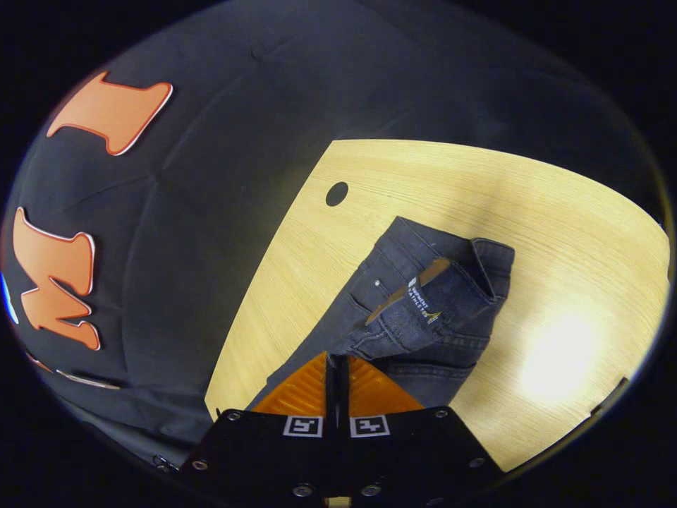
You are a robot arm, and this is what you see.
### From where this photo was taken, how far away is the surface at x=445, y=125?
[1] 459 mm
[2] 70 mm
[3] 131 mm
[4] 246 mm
1

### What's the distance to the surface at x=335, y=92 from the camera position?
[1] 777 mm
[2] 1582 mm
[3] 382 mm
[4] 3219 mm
3

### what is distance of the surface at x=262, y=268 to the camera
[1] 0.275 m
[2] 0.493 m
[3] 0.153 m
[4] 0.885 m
2

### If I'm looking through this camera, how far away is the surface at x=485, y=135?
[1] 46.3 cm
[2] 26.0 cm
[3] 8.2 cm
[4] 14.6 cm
1

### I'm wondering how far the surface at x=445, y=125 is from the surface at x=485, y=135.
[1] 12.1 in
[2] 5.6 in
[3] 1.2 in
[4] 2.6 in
2

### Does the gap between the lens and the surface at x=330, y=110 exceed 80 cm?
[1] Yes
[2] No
2

